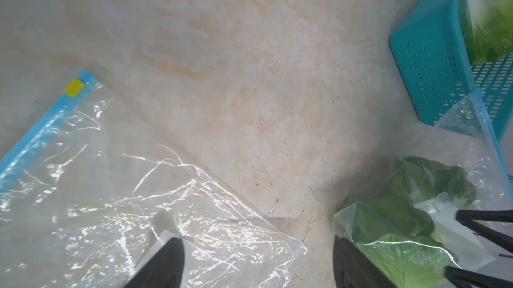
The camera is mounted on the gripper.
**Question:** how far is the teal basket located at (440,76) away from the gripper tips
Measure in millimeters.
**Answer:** 366 millimeters

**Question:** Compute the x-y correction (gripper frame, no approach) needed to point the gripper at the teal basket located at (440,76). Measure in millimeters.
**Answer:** right by 280 millimeters, up by 22 millimeters

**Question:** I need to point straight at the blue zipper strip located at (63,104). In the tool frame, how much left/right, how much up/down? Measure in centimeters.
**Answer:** left by 16.0 centimeters, up by 3.0 centimeters

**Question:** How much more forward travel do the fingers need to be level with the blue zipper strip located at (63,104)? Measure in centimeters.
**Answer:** 9.7 centimeters

